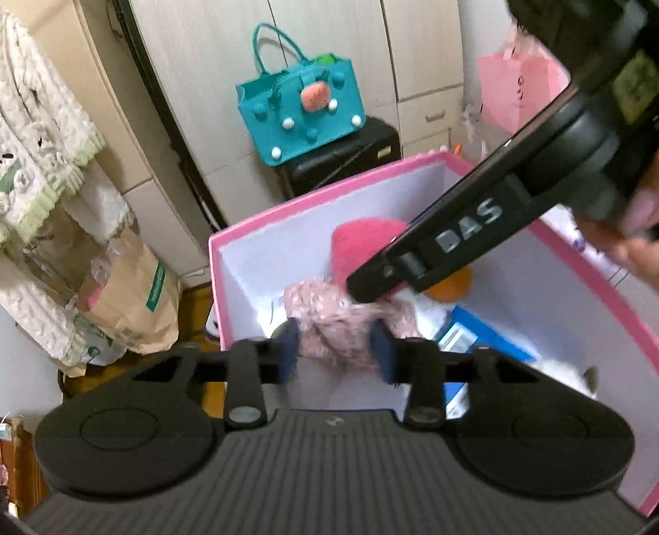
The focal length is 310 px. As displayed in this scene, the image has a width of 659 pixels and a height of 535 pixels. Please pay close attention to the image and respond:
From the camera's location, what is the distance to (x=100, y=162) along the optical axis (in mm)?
742

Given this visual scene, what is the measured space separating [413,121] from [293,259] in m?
0.990

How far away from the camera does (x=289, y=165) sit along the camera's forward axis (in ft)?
2.432

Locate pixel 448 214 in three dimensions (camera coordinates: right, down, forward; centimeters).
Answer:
(3.3, -1.1, 8.2)

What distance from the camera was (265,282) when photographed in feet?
0.822

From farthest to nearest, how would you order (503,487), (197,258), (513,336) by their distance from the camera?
(197,258)
(513,336)
(503,487)

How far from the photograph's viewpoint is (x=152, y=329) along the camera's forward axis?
2.590ft

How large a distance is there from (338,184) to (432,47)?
3.242 ft

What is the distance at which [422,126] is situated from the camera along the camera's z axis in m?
1.067

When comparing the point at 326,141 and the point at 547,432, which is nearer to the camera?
the point at 547,432

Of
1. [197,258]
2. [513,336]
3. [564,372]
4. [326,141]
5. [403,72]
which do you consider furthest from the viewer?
[197,258]

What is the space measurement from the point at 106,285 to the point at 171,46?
0.651m

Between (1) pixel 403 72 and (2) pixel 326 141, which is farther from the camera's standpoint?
(1) pixel 403 72

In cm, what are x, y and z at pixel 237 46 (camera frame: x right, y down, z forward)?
(-25.0, -54.4, 64.4)

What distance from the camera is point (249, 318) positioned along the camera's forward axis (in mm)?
225

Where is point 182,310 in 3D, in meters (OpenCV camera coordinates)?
(-0.613, 0.233, 1.137)

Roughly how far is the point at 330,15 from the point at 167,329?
1057 millimetres

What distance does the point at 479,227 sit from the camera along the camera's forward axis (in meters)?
0.077

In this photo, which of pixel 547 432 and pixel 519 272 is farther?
pixel 519 272

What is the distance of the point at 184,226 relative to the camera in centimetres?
102.7

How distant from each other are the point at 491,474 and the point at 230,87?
88.6cm

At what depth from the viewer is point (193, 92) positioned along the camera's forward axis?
2.209ft

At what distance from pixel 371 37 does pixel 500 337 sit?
0.922 m
